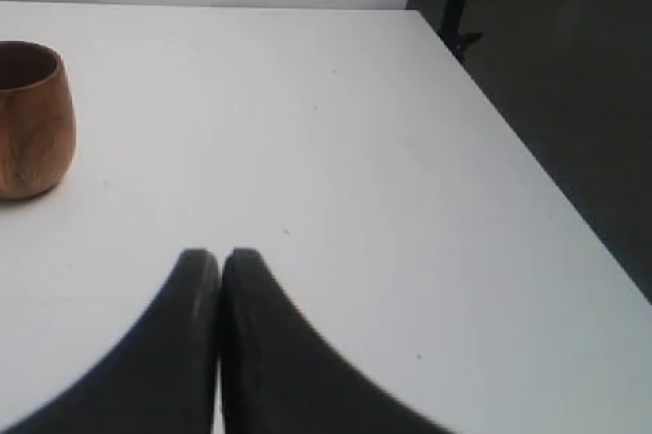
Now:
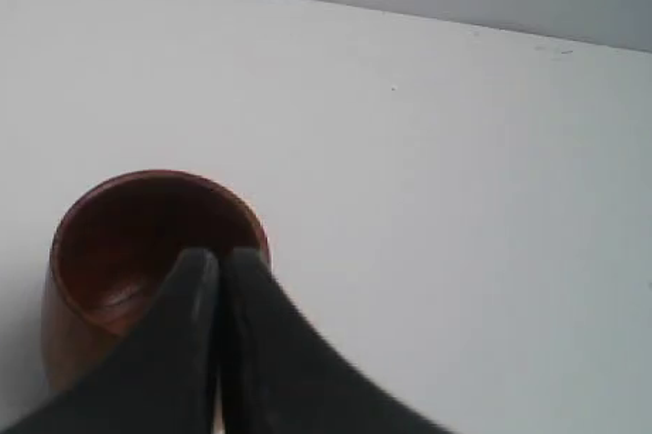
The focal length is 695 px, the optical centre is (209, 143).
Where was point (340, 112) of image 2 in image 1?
[130, 57]
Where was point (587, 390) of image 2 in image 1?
[276, 154]
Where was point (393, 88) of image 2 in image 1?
[166, 42]
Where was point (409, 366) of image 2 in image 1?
[173, 157]
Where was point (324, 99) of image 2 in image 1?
[119, 52]
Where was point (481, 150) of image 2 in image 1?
[222, 65]
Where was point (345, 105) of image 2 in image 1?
[134, 53]
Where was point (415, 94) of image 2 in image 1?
[180, 43]
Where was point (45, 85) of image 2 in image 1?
out of view
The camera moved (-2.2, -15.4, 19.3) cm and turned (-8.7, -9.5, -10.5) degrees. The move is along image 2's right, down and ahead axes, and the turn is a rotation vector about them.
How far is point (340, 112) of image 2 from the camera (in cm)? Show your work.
Match in image 1: (130, 57)
Lens distortion: small
With the camera's turn undone = (130, 57) rotated by (8.7, 9.5, 10.5) degrees = (272, -55)
Shift in y = -55 - 112 = -167 px
Pixels from centre = -55 - 143 = -198 px
Depth = (focal length × move down - pixels from centre × move ahead) / shift = (695 × (-15.4) - (-198) × 19.3) / (-167) = (-10703 - (-3821.4)) / (-167) = -6881.6 / (-167) = 41.2 cm
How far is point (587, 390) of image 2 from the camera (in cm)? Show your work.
Match in image 1: (276, 154)
Lens distortion: small
With the camera's turn undone = (276, 154) rotated by (8.7, 9.5, 10.5) degrees = (402, 70)
Shift in y = 70 - 390 = -320 px
Pixels from centre = 70 - 143 = -73 px
Depth = (focal length × move down - pixels from centre × move ahead) / shift = (695 × (-15.4) - (-73) × 19.3) / (-320) = (-10703 - (-1408.9)) / (-320) = -9294.1 / (-320) = 29.0 cm
